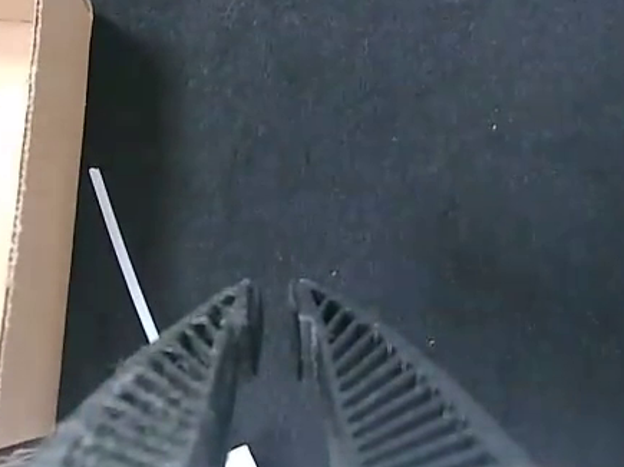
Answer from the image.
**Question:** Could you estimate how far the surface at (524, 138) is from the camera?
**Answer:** about 0.230 metres

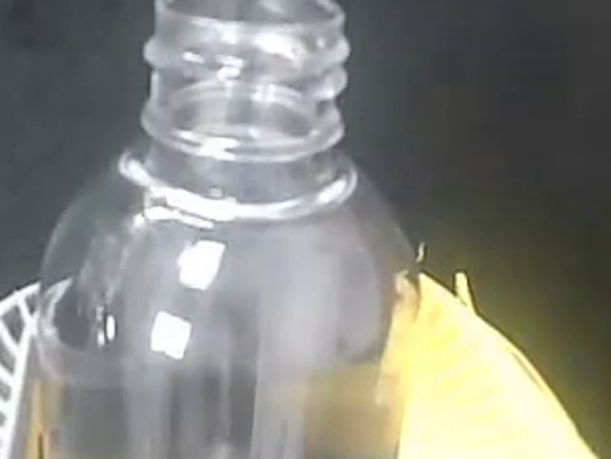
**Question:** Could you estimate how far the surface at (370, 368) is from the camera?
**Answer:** about 0.104 metres

